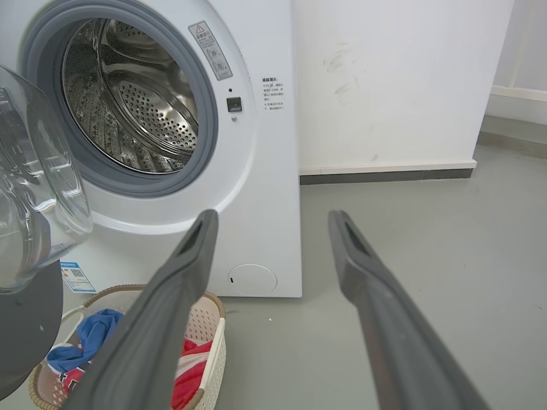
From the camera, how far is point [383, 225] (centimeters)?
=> 91.5 cm
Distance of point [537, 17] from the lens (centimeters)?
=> 109.4 cm
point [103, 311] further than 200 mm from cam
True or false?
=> True
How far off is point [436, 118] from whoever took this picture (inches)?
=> 38.9 in
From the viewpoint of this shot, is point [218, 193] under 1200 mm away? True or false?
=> True
